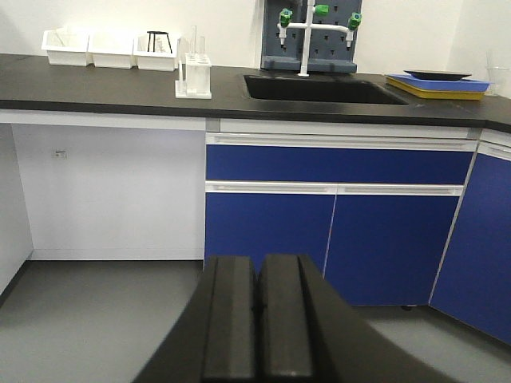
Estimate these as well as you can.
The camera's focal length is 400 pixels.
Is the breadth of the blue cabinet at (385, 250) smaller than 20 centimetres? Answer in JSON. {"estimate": false}
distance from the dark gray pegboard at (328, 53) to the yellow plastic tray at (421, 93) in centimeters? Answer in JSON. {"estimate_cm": 52.7}
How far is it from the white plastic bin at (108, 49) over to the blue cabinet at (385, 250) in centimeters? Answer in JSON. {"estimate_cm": 131.2}
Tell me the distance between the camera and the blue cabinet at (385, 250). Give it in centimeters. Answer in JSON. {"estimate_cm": 128.2}
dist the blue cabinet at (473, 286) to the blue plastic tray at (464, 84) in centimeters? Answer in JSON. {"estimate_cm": 65.1}
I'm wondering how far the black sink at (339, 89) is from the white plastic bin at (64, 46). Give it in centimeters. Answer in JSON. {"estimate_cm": 107.9}
